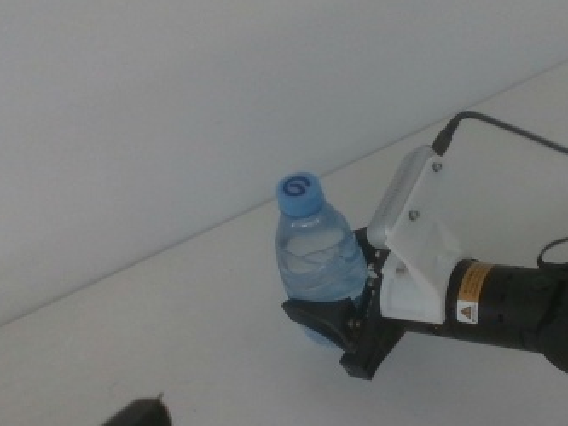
Of the spot at (53,322) and the spot at (36,65), which lies nearer to the camera?
The spot at (36,65)
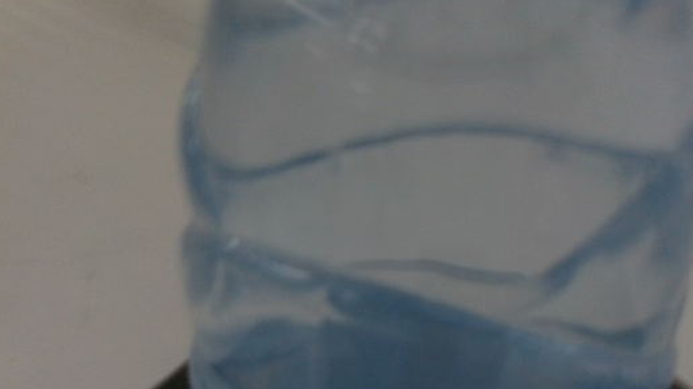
Of the spot at (139,2) and the spot at (596,281), which lies nearer to the camera?
The spot at (596,281)
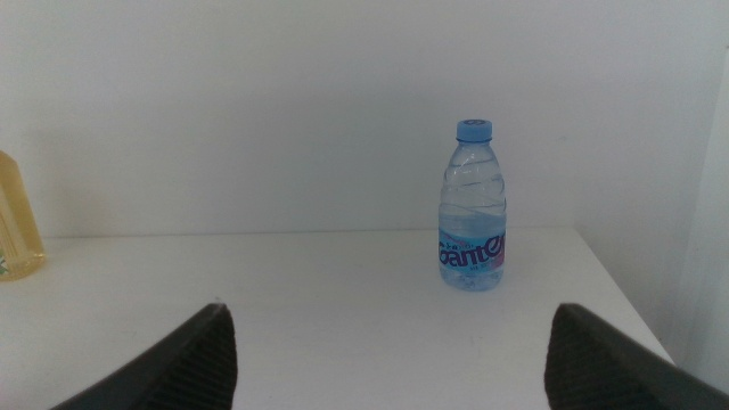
Of the spot at (316,336) and the spot at (719,330), which lies nearer to the camera?
The spot at (316,336)
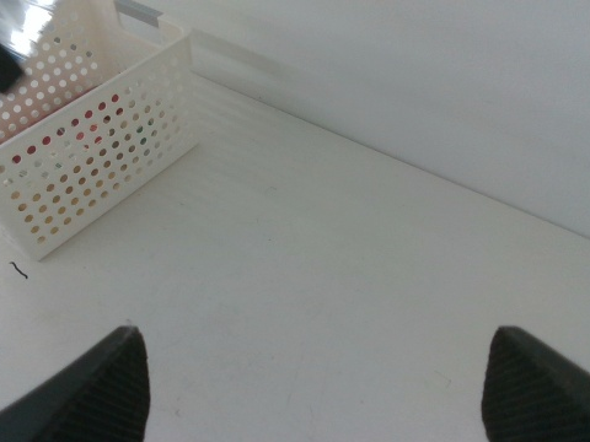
Of the spot at (26,224) and the spot at (295,213), which lies nearer to the camera?
The spot at (26,224)
